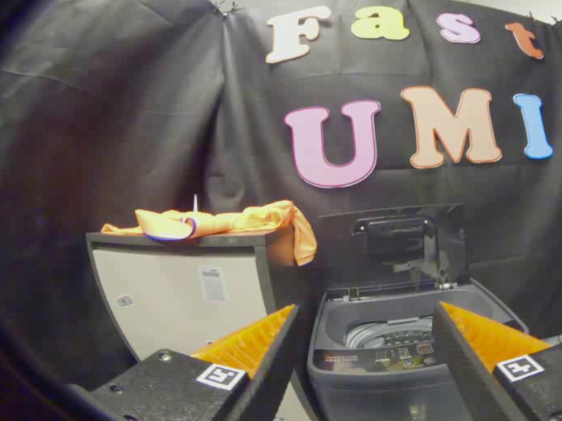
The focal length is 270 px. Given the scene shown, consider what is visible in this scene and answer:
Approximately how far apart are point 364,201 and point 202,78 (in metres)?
0.751

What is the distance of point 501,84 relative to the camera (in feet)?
1.948

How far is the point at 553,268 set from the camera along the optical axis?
21.85 inches

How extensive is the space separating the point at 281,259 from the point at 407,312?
31.7cm

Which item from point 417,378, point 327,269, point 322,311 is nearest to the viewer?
point 417,378

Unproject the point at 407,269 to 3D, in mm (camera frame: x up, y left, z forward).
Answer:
(-159, -276, 541)

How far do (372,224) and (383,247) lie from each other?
2.57 inches

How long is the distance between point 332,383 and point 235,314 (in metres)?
0.192

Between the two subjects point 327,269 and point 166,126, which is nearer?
point 327,269

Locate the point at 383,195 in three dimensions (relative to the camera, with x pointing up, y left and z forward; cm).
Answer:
(5.2, -30.7, 76.2)

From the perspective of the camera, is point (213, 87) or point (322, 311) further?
point (213, 87)

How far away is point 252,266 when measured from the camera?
34.5 centimetres

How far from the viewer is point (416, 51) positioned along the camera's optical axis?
2.260 ft

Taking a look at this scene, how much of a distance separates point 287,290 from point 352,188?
0.498 m

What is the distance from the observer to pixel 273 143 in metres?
0.870

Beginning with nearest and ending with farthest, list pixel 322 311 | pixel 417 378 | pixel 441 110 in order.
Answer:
pixel 417 378, pixel 322 311, pixel 441 110

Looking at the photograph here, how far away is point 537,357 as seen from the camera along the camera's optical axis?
0.043 meters

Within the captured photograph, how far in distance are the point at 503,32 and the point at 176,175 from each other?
139.2 cm

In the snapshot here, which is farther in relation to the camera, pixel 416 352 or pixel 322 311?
pixel 322 311

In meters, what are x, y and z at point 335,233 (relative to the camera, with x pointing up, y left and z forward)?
(-0.060, -0.120, 0.588)

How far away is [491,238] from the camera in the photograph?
25.53 inches

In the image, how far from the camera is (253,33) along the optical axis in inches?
34.09

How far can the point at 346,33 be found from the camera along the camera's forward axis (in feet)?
2.485
